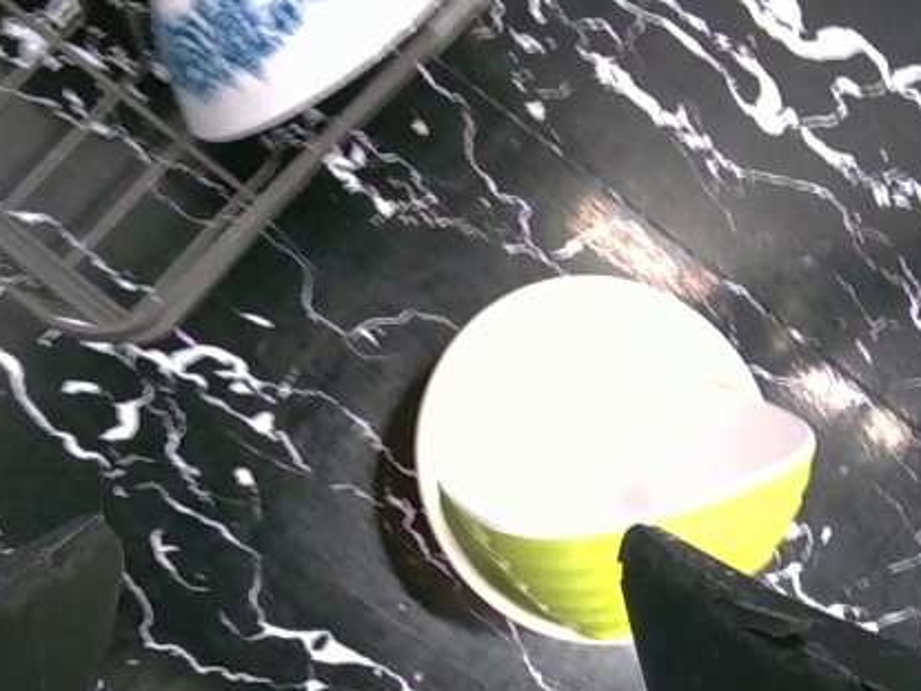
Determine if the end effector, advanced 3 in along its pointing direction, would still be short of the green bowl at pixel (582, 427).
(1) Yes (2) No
(1)
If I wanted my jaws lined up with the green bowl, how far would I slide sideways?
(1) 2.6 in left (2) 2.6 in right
(2)
